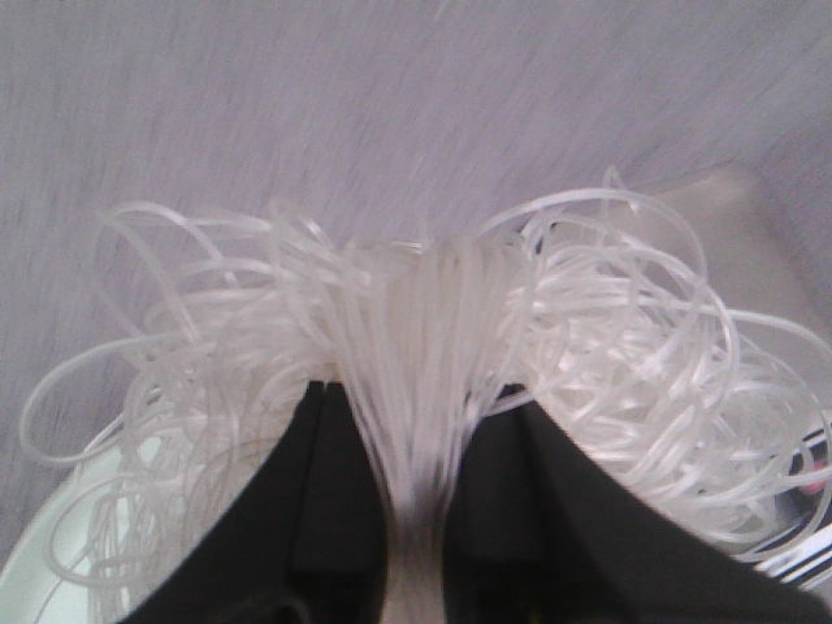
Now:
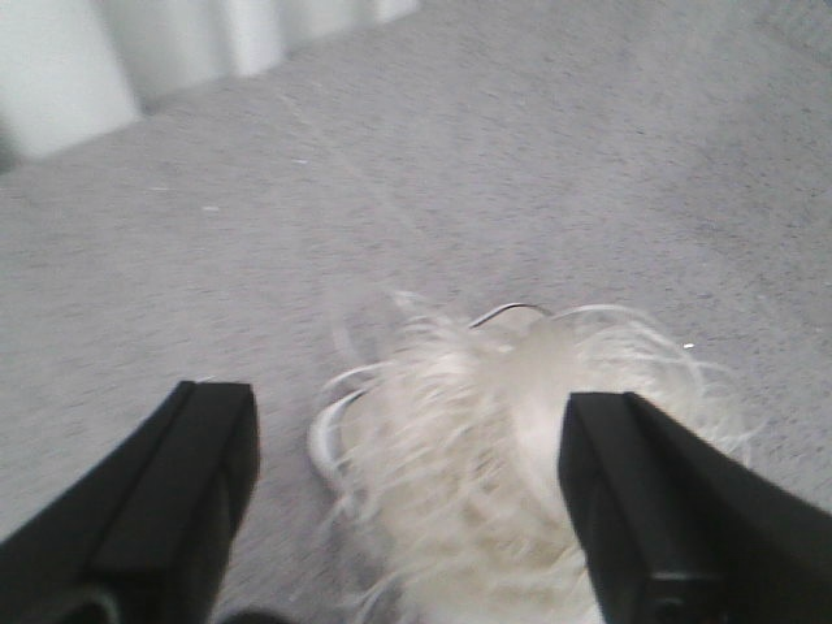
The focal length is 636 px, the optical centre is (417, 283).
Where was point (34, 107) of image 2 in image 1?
out of view
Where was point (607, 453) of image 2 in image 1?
on the gripper
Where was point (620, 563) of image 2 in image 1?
on the gripper
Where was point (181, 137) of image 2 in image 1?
out of view
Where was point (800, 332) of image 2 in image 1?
out of view
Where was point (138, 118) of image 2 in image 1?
out of view
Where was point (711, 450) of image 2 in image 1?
on the gripper
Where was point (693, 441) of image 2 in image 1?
on the gripper
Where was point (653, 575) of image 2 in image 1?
on the gripper
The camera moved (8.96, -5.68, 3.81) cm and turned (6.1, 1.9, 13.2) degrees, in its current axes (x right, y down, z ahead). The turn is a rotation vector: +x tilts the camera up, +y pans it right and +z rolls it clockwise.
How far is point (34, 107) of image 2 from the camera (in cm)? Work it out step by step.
Match in image 1: out of view, so can't triangulate
Depth by eye: about 40.4 cm
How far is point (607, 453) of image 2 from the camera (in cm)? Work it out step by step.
Match in image 1: it moves with the camera, so can't triangulate
Depth by eye: about 9.1 cm
